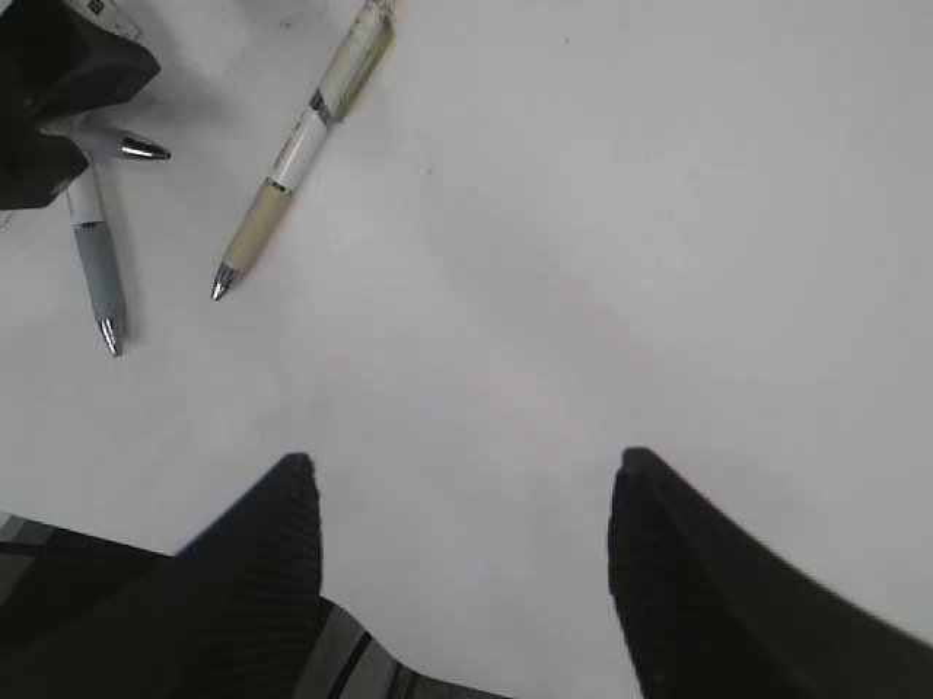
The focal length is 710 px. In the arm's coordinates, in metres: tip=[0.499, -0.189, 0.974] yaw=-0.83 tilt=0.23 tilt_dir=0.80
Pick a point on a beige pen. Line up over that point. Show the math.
Beige pen: at (299, 153)
Spot straight below the gripper: (459, 295)
Offset right in the picture ≈ -0.065 m
Offset up in the picture ≈ 0.058 m
Picture right, in the arm's axes = (cos(yaw), sin(yaw)) = (cos(-0.83), sin(-0.83)) = (0.675, -0.738)
Picture up, in the arm's axes = (-sin(yaw), cos(yaw)) = (0.738, 0.675)
Move = offset right × picture right + offset up × picture up = -0.065 × (0.675, -0.738) + 0.058 × (0.738, 0.675) = (-0.001, 0.087) m
Goal = tip + move = (0.499, -0.189) + (-0.001, 0.087) = (0.498, -0.102) m
Length of the move = √((-0.001)² + 0.087²) = 0.087 m
Already lined up (within 0.02 m)? 0.087 ≥ 0.02, so no
